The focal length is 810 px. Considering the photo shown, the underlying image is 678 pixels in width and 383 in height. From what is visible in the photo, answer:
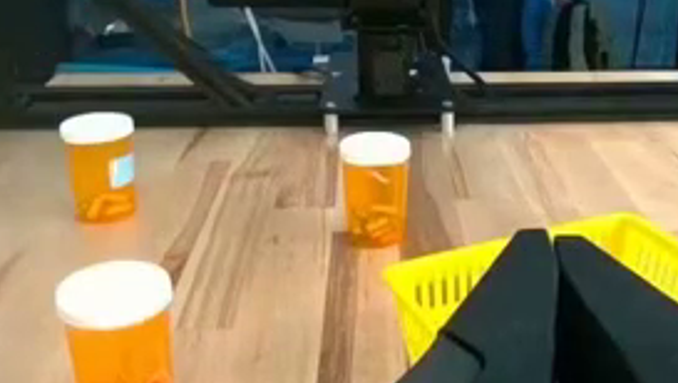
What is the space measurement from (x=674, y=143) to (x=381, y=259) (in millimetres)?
332

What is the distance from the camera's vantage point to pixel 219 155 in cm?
69.7

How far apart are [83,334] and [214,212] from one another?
0.801ft

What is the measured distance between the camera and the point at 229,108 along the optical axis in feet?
2.53

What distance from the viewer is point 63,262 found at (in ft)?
1.76

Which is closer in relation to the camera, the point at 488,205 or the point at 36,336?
the point at 36,336

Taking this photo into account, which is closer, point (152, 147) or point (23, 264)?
point (23, 264)

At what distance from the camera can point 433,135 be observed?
2.391 feet

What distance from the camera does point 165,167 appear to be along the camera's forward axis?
0.68m

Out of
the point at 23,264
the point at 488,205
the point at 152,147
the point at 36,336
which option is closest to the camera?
the point at 36,336

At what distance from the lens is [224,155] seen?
0.70 meters

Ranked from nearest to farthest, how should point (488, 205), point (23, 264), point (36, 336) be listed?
point (36, 336)
point (23, 264)
point (488, 205)

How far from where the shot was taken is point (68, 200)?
621 millimetres

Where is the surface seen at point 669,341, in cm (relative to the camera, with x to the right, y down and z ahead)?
(3.0, 1.4, 7.0)

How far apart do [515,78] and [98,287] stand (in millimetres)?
614

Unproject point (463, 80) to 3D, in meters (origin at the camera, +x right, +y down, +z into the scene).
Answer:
(0.131, -0.116, 0.832)

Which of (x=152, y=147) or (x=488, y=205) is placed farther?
(x=152, y=147)

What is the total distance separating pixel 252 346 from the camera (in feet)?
1.45

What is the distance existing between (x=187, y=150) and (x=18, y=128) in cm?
16.6

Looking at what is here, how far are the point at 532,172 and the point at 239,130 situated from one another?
0.27m

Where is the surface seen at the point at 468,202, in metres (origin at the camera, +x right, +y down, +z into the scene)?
(0.097, 0.008, 0.596)

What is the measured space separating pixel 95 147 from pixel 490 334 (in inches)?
20.47

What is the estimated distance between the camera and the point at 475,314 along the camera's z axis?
0.08 m
